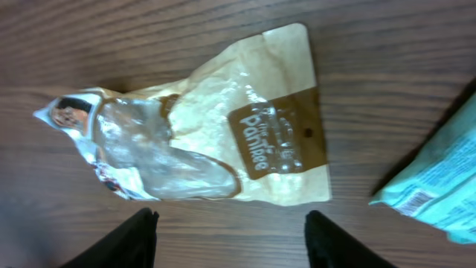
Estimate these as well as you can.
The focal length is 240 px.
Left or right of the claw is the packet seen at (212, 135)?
left
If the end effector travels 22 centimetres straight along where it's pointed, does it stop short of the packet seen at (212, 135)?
no
